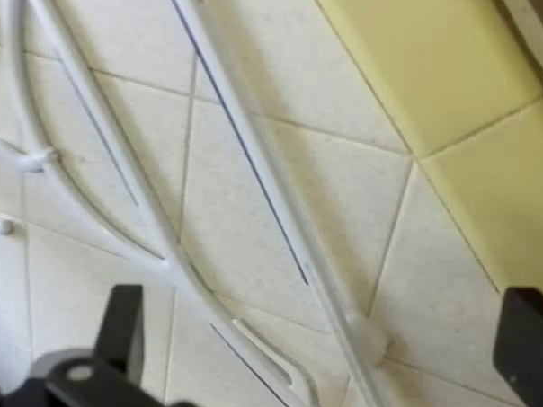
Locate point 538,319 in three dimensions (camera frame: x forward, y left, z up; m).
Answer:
(0.147, -0.056, -0.025)

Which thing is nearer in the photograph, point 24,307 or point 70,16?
point 70,16

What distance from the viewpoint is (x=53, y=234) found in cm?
40.0

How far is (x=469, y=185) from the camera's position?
0.29 m

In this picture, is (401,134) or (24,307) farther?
(24,307)

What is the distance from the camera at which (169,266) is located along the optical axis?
367 mm

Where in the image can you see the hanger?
(277,196)

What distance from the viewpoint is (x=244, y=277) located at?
0.35 metres

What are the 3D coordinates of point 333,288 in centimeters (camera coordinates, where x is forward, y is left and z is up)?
(33.5, -3.0, -4.3)

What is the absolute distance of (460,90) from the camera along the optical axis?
276 millimetres

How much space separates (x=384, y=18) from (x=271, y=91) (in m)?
0.06

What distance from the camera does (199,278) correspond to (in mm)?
369

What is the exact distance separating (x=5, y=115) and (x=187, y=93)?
126mm

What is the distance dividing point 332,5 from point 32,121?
0.611 ft

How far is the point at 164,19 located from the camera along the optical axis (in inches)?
12.42

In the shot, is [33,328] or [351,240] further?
[33,328]

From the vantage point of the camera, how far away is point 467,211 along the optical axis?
0.29m

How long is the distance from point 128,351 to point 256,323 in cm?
24.3
